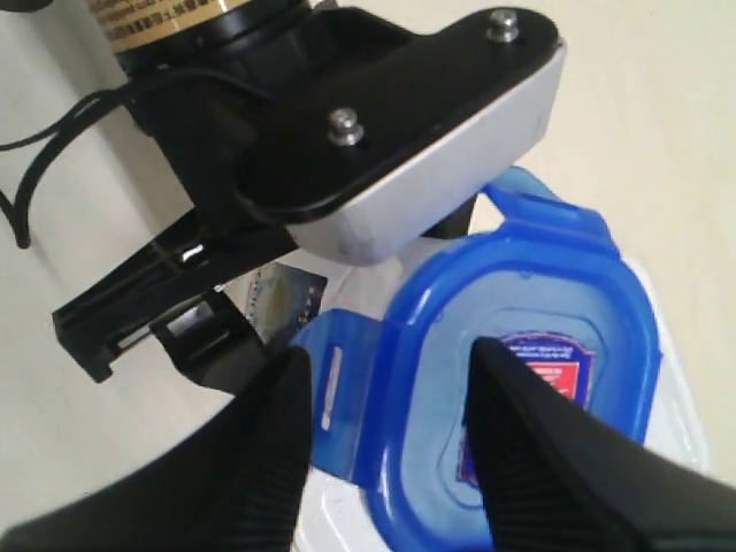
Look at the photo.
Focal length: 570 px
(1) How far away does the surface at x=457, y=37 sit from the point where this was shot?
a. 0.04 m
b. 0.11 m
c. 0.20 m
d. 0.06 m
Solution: b. 0.11 m
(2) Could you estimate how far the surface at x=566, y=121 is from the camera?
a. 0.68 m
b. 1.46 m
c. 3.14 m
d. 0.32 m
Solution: d. 0.32 m
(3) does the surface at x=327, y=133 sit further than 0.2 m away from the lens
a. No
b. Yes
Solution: a. No
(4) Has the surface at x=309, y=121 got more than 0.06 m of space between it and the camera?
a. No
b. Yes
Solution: b. Yes
